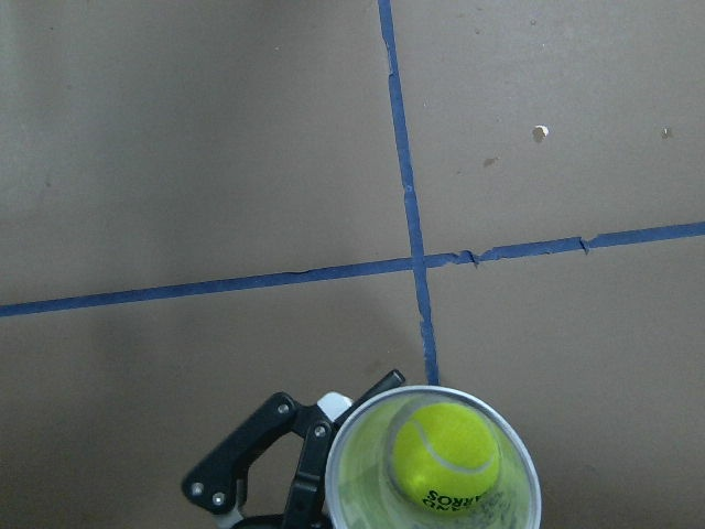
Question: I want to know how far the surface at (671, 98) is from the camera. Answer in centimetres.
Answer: 39.8 centimetres.

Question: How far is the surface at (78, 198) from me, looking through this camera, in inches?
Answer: 18.0 inches.

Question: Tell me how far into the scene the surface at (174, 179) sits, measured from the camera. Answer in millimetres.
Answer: 447 millimetres.

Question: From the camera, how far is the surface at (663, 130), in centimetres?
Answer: 39.6 centimetres.

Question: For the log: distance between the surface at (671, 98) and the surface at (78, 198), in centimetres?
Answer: 50.5 centimetres.

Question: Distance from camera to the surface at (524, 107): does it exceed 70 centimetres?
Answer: No.

